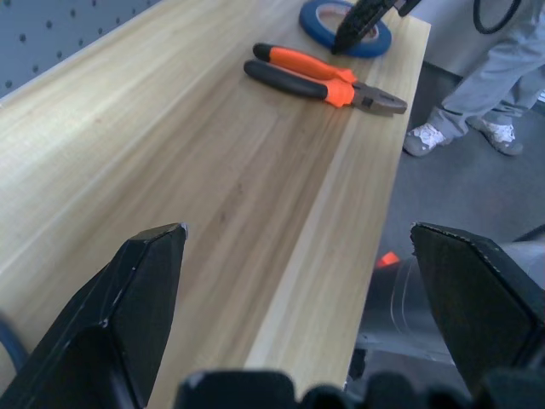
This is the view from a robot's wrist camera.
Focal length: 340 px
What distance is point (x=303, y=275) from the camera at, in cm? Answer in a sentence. Looking through the camera, point (x=303, y=275) is about 21.9 cm away.
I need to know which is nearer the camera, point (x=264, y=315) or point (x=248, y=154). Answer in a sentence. In the depth comparison of point (x=264, y=315) and point (x=248, y=154), the closer one is point (x=264, y=315).
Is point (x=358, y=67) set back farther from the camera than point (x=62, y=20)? yes
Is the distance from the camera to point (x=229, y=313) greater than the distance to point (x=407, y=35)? no
